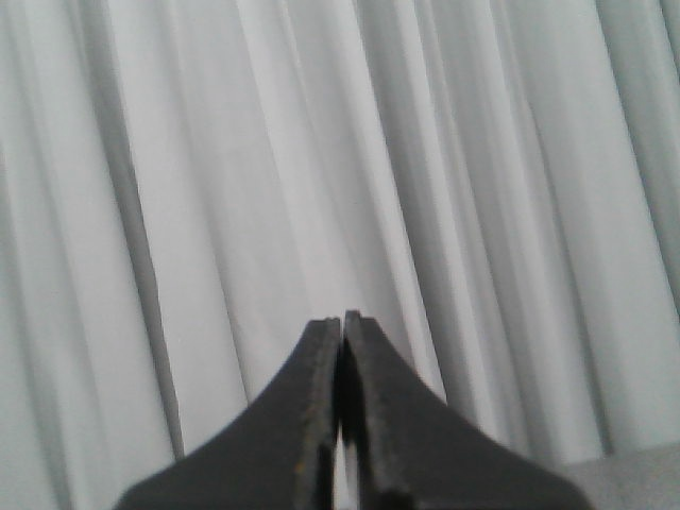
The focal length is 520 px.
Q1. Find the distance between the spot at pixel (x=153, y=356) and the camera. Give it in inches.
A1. 25.8

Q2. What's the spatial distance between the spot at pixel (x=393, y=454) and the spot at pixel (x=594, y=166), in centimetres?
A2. 72.3

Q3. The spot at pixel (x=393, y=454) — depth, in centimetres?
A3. 6.5

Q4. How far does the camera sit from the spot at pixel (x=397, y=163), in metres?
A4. 0.731

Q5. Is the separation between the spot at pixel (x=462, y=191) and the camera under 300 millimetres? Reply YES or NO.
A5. NO

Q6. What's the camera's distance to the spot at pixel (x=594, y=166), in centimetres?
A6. 69.8

